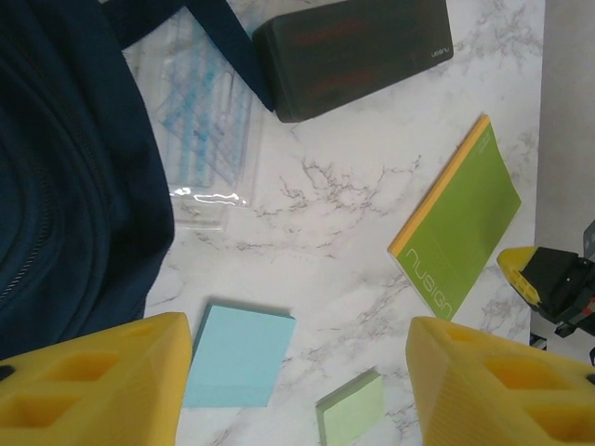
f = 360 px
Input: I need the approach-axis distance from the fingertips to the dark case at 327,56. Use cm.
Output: 21.1
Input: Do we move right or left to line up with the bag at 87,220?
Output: left
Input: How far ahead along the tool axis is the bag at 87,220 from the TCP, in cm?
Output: 5.4
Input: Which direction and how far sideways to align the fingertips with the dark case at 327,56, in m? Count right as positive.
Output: 0.018
